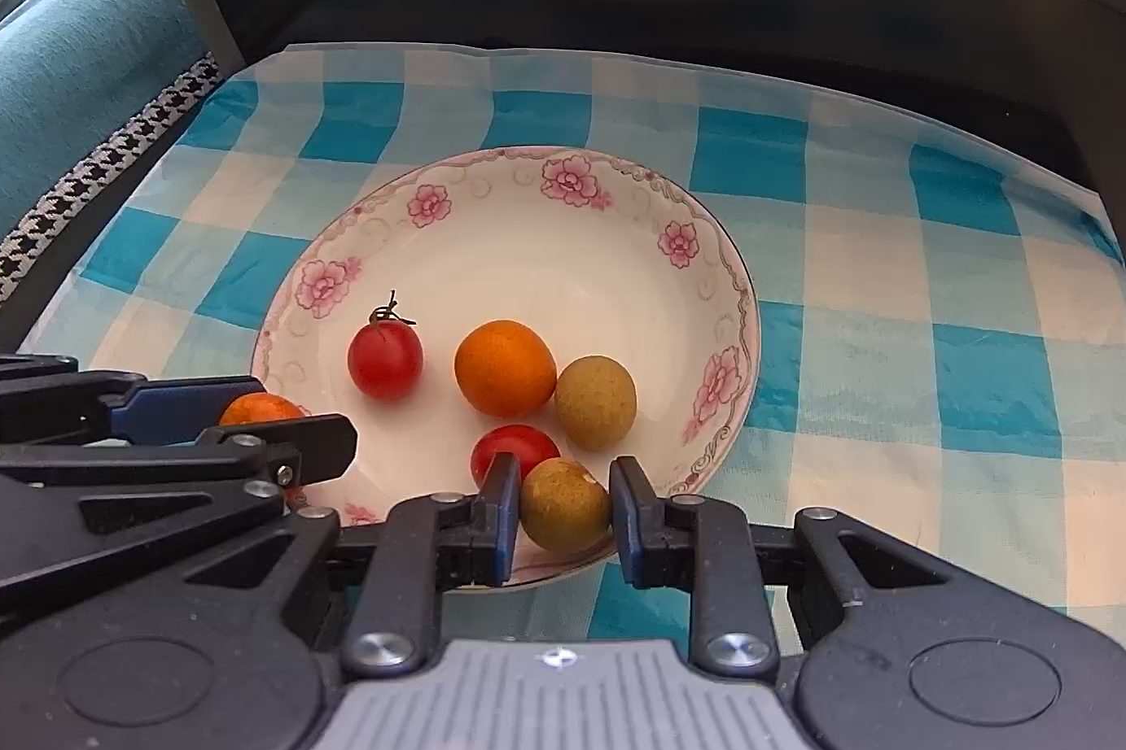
In the real scene, the round red fruit located at column 383, row 356 and the plate located at column 586, row 246 are separated by nine centimetres, point to point.
Width-wise, the round red fruit located at column 383, row 356 comes in at three centimetres.
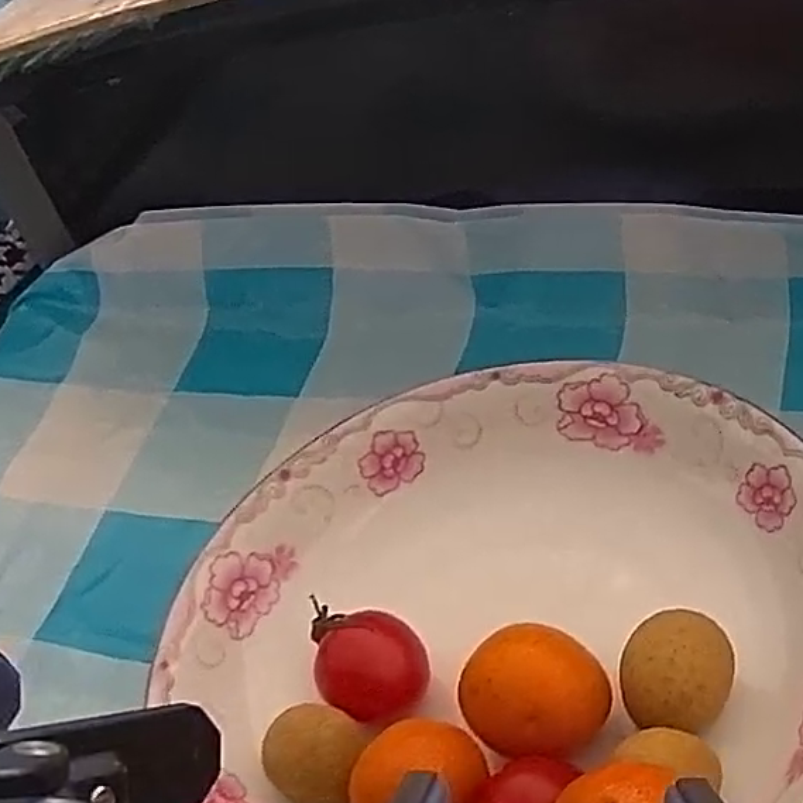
In the real scene, the round red fruit located at column 371, row 669 and the plate located at column 592, row 497 are separated by eight centimetres, point to point.
